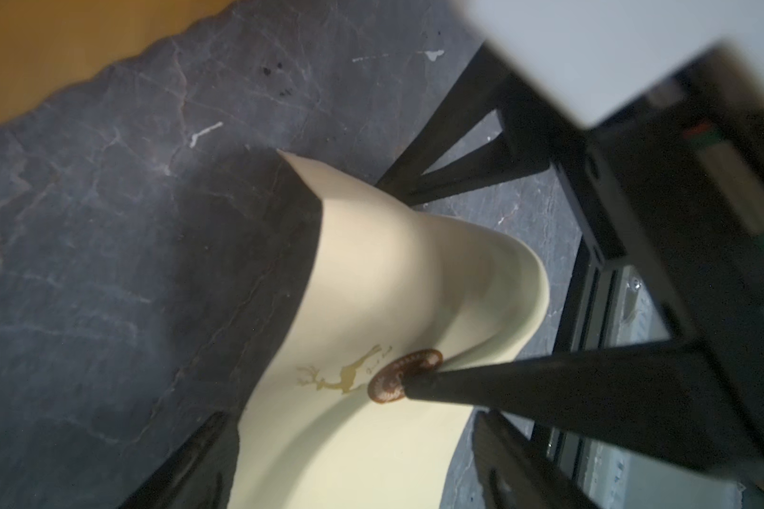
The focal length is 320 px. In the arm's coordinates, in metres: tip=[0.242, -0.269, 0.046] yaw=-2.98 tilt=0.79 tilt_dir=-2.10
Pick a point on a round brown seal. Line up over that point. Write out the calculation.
Round brown seal: at (394, 375)
Spot straight below the gripper: (303, 386)
Error right in the picture ≈ 0.028 m
Error up in the picture ≈ 0.005 m
Picture right, in the arm's axes = (cos(yaw), sin(yaw)) = (cos(-2.98), sin(-2.98)) = (-0.987, -0.161)
Picture up, in the arm's axes = (-sin(yaw), cos(yaw)) = (0.161, -0.987)
Move = error right · picture right + error up · picture up = 0.028 · (-0.987, -0.161) + 0.005 · (0.161, -0.987) = (-0.027, -0.009) m
Goal = tip + move = (0.242, -0.269) + (-0.027, -0.009) = (0.215, -0.278) m
Distance to move = √((-0.027)² + (-0.009)²) = 0.028 m
Already lined up (within 0.02 m)? 0.028 ≥ 0.02, so no
